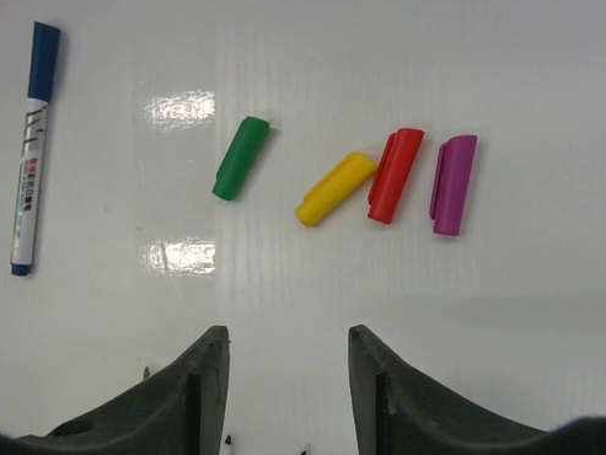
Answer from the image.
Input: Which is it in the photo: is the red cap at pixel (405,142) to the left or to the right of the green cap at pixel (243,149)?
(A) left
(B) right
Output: B
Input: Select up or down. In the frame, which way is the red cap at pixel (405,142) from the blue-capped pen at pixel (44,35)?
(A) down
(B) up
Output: A
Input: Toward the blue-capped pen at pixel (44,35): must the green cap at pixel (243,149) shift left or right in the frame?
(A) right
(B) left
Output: B
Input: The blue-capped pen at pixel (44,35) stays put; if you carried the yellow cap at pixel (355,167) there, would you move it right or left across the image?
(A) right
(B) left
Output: B
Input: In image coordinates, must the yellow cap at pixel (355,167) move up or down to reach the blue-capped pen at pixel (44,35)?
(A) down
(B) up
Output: B
